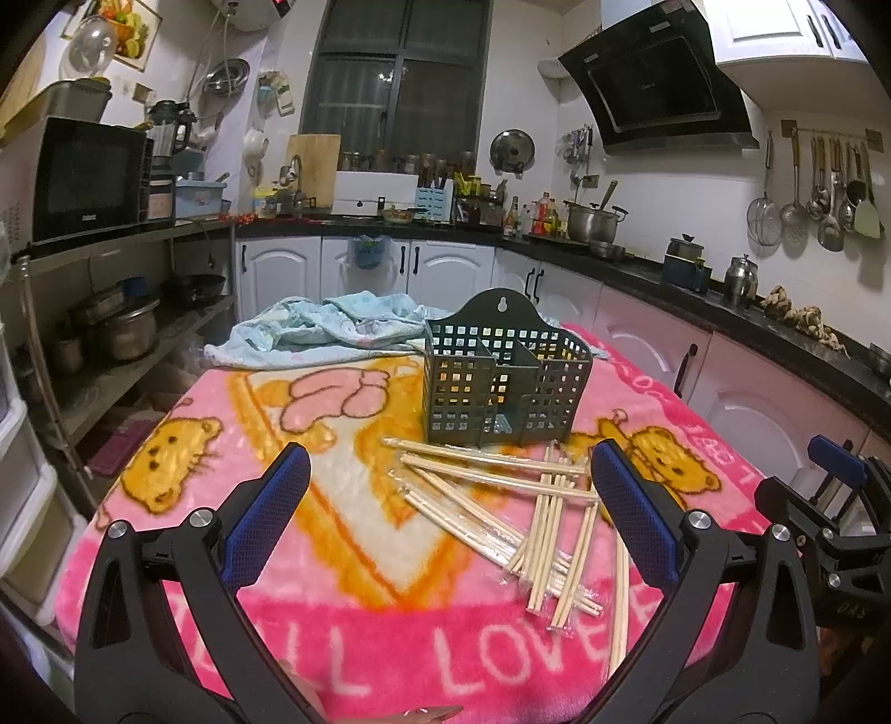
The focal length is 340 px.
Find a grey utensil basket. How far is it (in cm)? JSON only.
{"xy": [505, 375], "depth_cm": 35.4}
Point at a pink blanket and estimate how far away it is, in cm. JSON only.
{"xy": [391, 617], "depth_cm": 17.5}
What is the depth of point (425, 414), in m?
0.361
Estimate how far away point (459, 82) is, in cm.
174.0
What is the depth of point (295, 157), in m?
1.434
